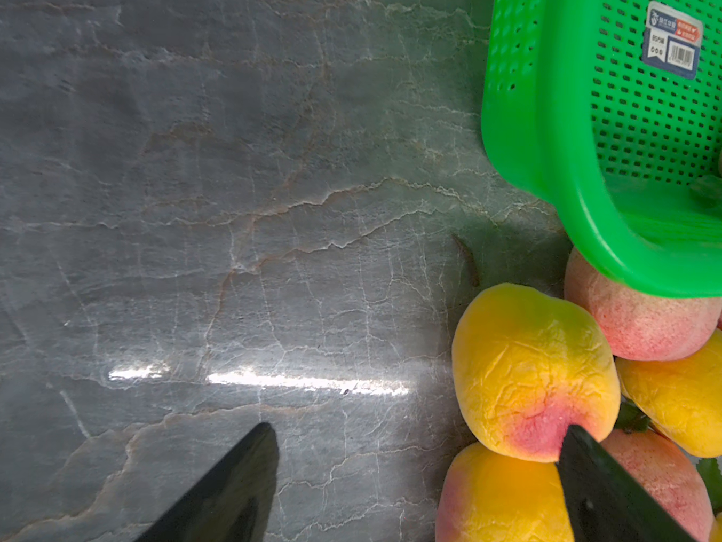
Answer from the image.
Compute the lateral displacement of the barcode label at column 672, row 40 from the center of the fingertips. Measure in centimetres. 17.0 centimetres to the right
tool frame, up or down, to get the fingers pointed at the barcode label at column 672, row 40 up
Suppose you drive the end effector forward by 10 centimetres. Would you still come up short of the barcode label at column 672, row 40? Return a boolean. true
